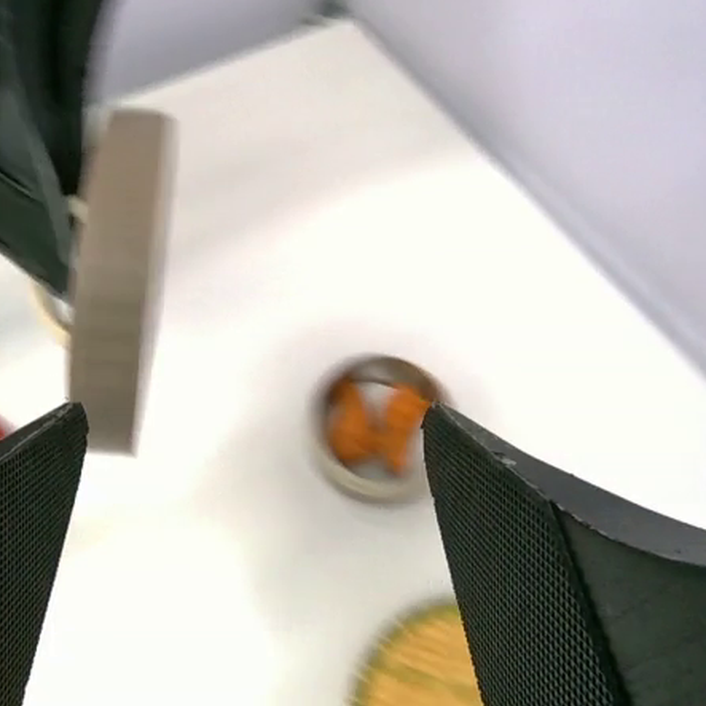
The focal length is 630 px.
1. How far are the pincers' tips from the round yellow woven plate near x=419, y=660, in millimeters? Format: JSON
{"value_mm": 371}
